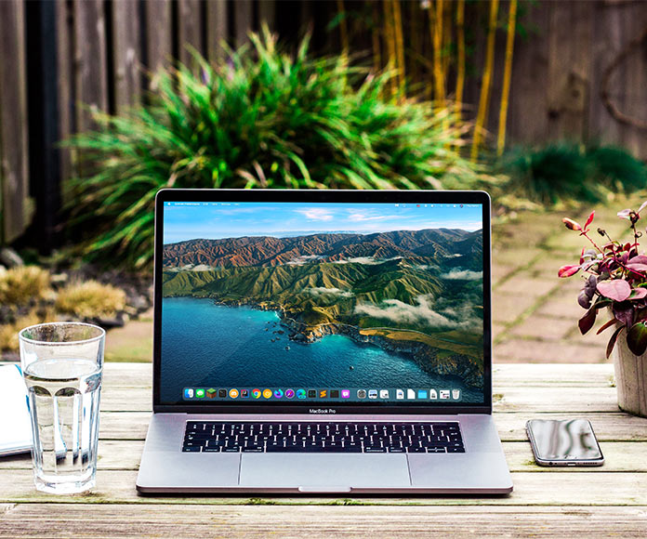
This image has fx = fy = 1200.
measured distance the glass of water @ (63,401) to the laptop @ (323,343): 0.9 feet.
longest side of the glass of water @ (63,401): 0.5 feet.
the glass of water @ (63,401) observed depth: 3.7 feet.
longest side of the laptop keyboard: 0.9 feet.
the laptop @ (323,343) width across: 1.2 feet.
